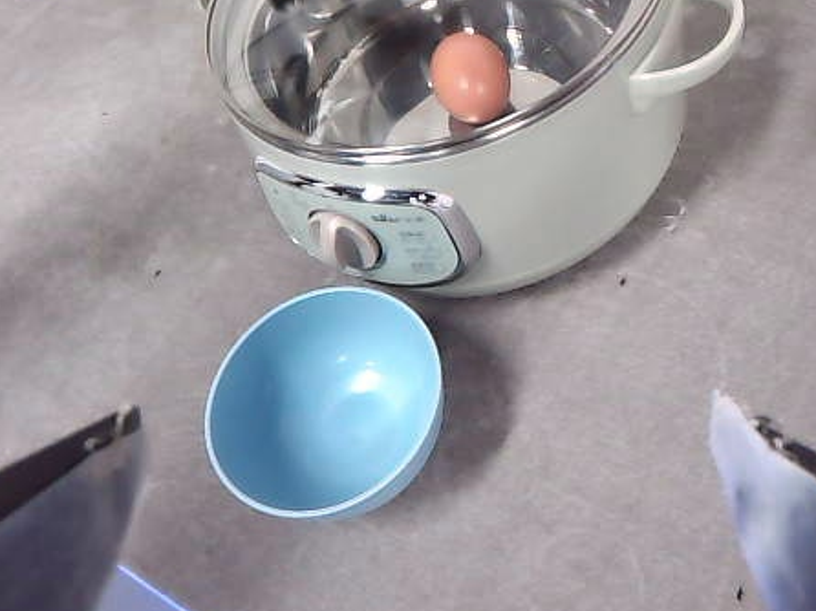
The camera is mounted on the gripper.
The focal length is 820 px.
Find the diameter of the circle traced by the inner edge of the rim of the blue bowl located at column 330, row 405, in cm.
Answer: 11.0
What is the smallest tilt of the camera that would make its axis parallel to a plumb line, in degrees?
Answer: 34
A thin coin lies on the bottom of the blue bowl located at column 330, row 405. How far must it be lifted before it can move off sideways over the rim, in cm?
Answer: 4.6
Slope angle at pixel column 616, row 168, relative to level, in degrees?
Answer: 89
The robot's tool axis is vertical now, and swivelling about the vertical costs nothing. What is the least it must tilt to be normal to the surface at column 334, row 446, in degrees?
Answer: 6
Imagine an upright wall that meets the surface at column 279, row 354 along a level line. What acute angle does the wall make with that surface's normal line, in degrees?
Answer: 67
